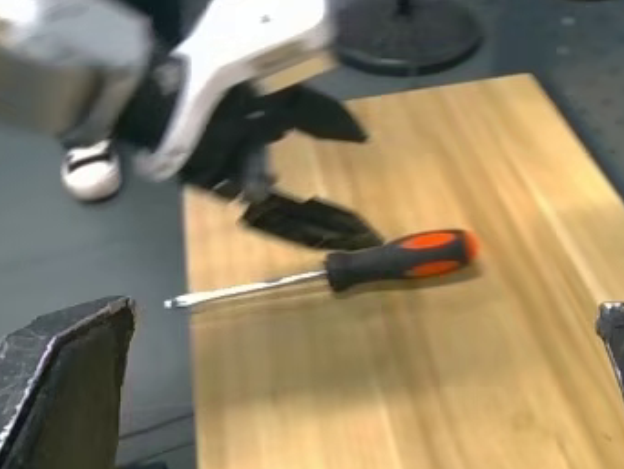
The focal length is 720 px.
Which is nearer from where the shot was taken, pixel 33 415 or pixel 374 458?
pixel 33 415

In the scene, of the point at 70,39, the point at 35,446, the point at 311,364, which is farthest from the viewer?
the point at 311,364

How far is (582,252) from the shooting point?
17.34 inches

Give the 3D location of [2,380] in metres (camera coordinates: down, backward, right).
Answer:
(0.015, -0.073, -0.032)

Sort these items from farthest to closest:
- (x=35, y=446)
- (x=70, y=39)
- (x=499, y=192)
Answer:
(x=499, y=192)
(x=70, y=39)
(x=35, y=446)

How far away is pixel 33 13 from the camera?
0.951 feet

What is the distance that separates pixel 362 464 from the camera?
342 millimetres

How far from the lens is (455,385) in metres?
0.373

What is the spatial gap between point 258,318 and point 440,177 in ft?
0.565

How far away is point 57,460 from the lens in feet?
0.236

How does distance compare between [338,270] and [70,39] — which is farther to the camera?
[338,270]

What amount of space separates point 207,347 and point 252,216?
0.083 metres

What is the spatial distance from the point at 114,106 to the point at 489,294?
23.4 cm

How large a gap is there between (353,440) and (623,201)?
0.256 m

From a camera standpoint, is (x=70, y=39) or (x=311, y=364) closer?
(x=70, y=39)

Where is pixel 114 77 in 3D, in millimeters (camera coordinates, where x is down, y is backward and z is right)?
(-68, -310, -85)

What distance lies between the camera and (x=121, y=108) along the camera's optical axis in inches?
12.77

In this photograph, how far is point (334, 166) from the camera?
1.668 ft

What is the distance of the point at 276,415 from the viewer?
36.3 cm

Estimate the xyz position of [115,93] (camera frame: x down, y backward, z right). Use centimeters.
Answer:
(-6.2, -31.7, -8.6)

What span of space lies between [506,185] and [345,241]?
14.8 centimetres

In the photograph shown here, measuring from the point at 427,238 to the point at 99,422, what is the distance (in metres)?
0.350

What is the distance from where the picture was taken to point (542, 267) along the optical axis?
0.432 meters
